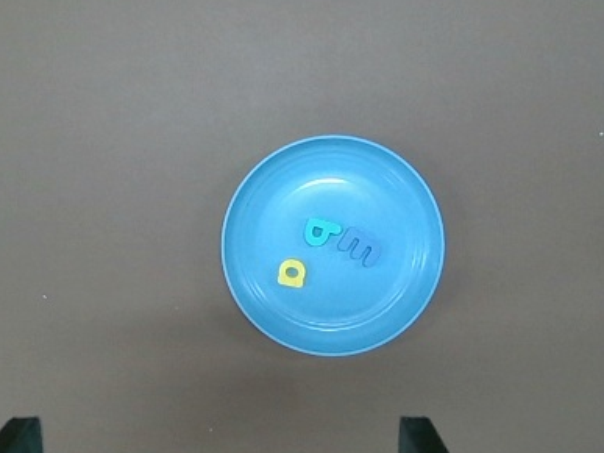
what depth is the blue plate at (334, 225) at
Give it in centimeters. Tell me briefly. Along the camera's viewing axis, the blue plate at (334, 225) is 54.9 centimeters out.
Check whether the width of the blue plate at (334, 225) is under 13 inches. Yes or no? Yes
